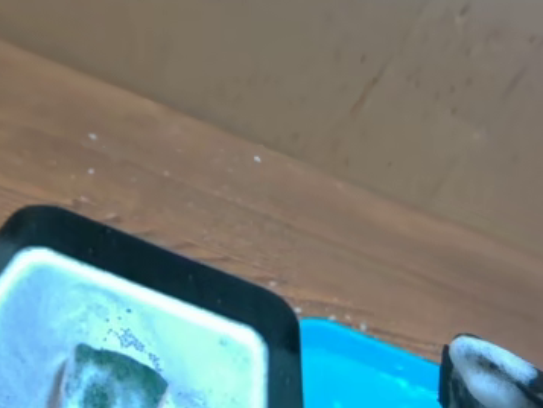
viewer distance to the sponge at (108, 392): 23 centimetres.
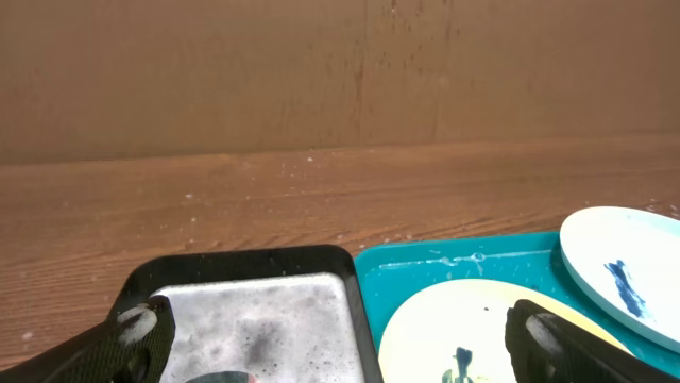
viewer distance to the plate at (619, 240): 37 centimetres.
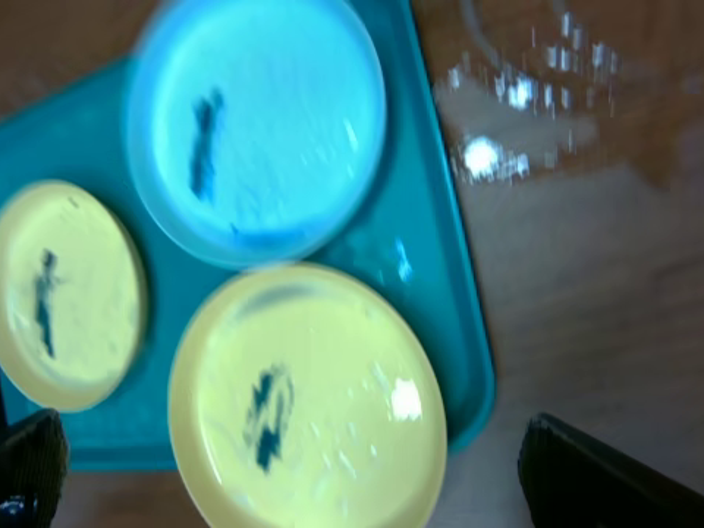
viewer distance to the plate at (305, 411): 30 centimetres.
